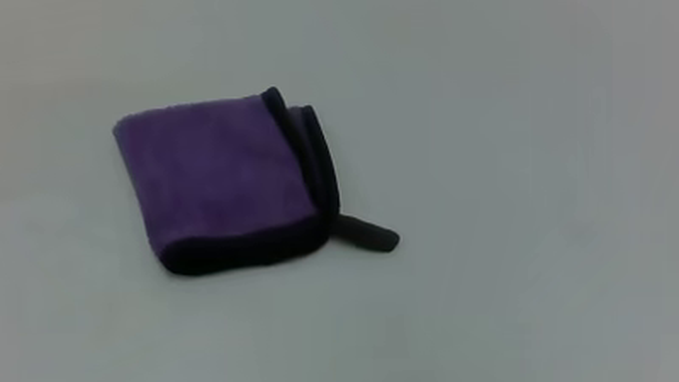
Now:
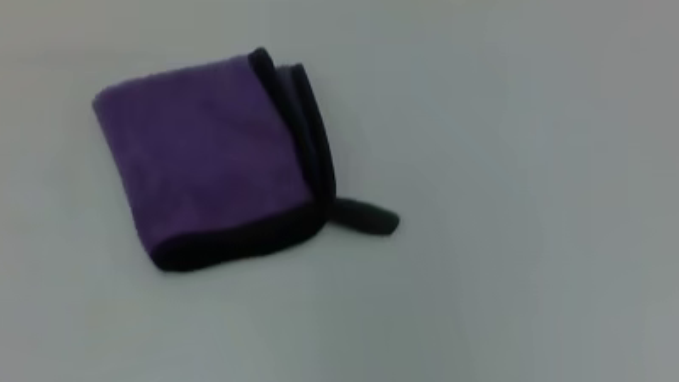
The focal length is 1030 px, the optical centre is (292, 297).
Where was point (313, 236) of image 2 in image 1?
[317, 250]
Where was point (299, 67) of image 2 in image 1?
[309, 108]
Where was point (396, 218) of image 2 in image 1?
[396, 237]
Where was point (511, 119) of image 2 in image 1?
[506, 158]
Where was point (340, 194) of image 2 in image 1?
[343, 212]
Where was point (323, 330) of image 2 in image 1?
[324, 333]
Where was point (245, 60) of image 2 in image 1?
[258, 98]
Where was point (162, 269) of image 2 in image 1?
[170, 272]
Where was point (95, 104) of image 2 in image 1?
[116, 130]
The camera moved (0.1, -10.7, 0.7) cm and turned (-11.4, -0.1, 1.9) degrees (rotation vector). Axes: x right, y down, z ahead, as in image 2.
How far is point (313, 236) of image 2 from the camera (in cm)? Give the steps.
Same point in image 1: (317, 250)
Lens distortion: small
Corrected for the turn = (317, 250) rotated by (11.4, 0.1, -1.9) degrees = (314, 39)
Shift in y = 39 - 236 = -197 px
Pixels from centre = 39 - 297 = -258 px
Depth = (focal length × move down - pixels from centre × move ahead) / shift = (1030 × (-10.7) - (-258) × 0.7) / (-197) = (-11021 - (-180.6)) / (-197) = -10840.4 / (-197) = 55.0 cm
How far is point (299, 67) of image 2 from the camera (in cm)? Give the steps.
Same point in image 1: (309, 108)
Lens distortion: small
Corrected for the turn = (309, 108) rotated by (11.4, 0.1, -1.9) degrees = (302, -115)
Shift in y = -115 - 67 = -182 px
Pixels from centre = -115 - 297 = -412 px
Depth = (focal length × move down - pixels from centre × move ahead) / shift = (1030 × (-10.7) - (-412) × 0.7) / (-182) = (-11021 - (-288.4)) / (-182) = -10732.6 / (-182) = 59.0 cm
